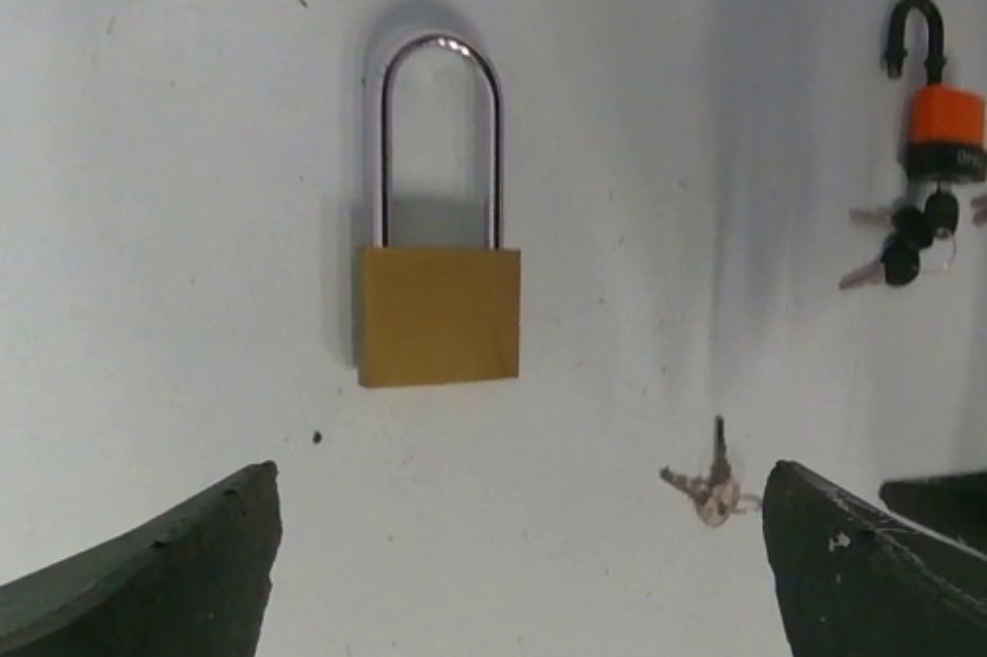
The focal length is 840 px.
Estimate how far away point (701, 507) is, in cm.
37.3
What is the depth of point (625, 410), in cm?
34.1
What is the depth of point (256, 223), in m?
0.253
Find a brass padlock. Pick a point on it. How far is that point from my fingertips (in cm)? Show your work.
Where the fingertips would meet: pixel (519, 483), depth ~ 14.9 cm
Brass padlock: pixel (439, 291), depth ~ 27.2 cm
Ahead = object depth - fingertip depth = 27.2 - 14.9 = 12.3 cm
Right of the fingertips ~ -2.7 cm
Down from the fingertips ~ -4.6 cm
Straight-line distance = sqrt(ahead**2 + right**2 + down**2) = sqrt(12.3**2 + (-2.7)**2 + (-4.6)**2) = 13.4 cm
